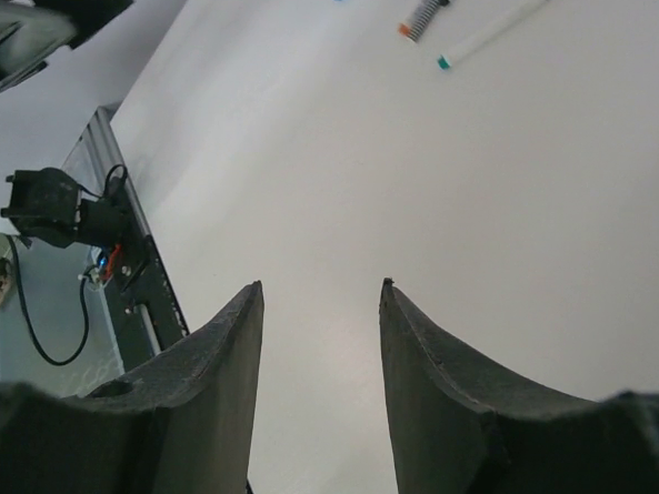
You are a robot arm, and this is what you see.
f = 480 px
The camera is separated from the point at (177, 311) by 0.575 metres.
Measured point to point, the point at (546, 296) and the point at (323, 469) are 0.227 metres apart.
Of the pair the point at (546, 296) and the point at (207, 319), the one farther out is the point at (207, 319).
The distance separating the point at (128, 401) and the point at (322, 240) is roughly 0.393 metres.
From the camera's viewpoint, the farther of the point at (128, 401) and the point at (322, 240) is the point at (322, 240).
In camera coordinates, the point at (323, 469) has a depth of 0.399 metres.
